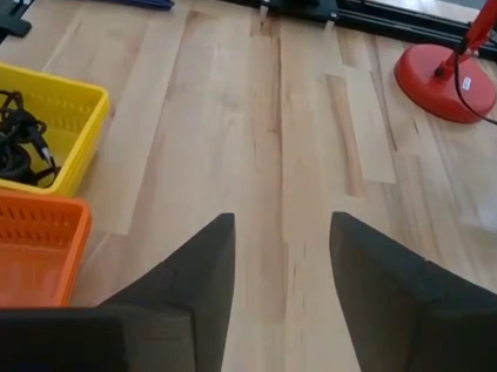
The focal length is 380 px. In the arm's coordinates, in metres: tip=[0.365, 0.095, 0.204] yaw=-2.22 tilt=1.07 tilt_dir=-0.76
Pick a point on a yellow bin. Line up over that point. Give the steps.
Yellow bin: pixel (54, 97)
Where the gripper would land: below the image
Gap right in the image ≈ -0.156 m
Gap up in the image ≈ 0.204 m
Image right, in the arm's axes = (cos(yaw), sin(yaw)) = (cos(-2.22), sin(-2.22)) = (-0.605, -0.797)
Image up, in the arm's axes = (-sin(yaw), cos(yaw)) = (0.797, -0.605)
Move = gap right * image right + gap up * image up = -0.156 * (-0.605, -0.797) + 0.204 * (0.797, -0.605) = (0.257, 0.001) m
Target = tip + move = (0.365, 0.095) + (0.257, 0.001) = (0.622, 0.096) m
Length of the move = sqrt(0.257^2 + 0.001^2) = 0.257 m
Lined up to begin with (within 0.02 m)? 0.257 >= 0.02, so no
